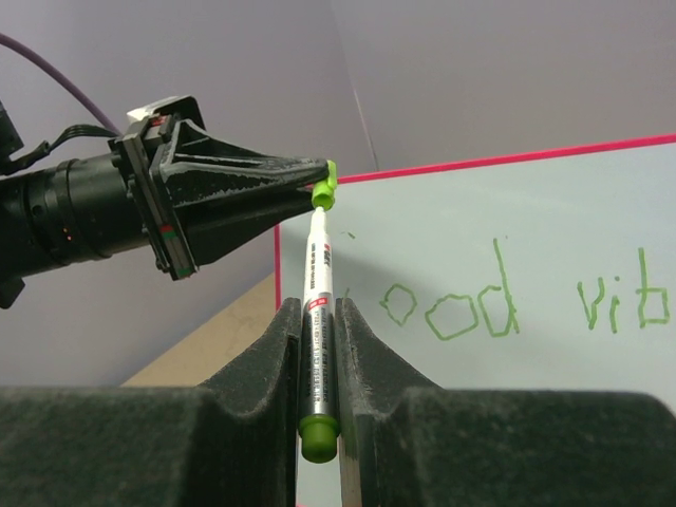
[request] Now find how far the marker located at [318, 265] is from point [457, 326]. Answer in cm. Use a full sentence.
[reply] The actual distance between point [457, 326] and the marker located at [318, 265] is close to 20.8 centimetres.
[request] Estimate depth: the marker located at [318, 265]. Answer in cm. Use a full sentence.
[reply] The depth of the marker located at [318, 265] is 17.0 centimetres.
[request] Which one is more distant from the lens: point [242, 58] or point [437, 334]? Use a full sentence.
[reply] Of the pair point [242, 58] and point [437, 334], the one farther out is point [242, 58].
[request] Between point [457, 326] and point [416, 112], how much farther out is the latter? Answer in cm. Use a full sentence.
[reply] The additional distance from the camera to point [416, 112], beyond point [457, 326], is 47.9 centimetres.
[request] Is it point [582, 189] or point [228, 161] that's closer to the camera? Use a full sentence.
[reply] In the comparison between point [582, 189] and point [228, 161], the closer to the camera is point [228, 161].
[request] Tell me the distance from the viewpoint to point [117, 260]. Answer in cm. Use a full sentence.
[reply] Point [117, 260] sits 68.6 centimetres from the camera.
